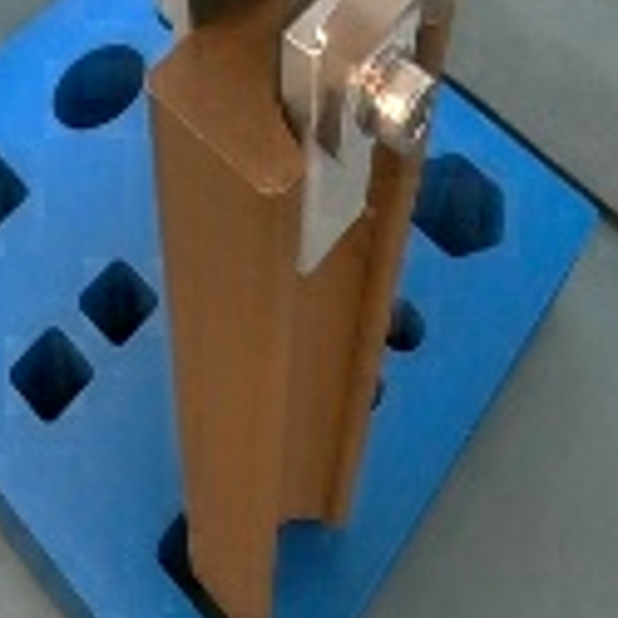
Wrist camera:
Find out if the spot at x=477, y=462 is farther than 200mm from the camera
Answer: yes
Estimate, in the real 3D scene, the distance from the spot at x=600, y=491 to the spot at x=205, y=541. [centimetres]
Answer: About 19.9cm, straight-line.
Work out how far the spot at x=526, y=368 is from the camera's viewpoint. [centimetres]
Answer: Estimated at 35.9cm.
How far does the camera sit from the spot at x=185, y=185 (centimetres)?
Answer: Around 12.8cm.
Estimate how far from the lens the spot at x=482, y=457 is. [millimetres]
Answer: Depth: 335mm.
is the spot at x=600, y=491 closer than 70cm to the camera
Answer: yes
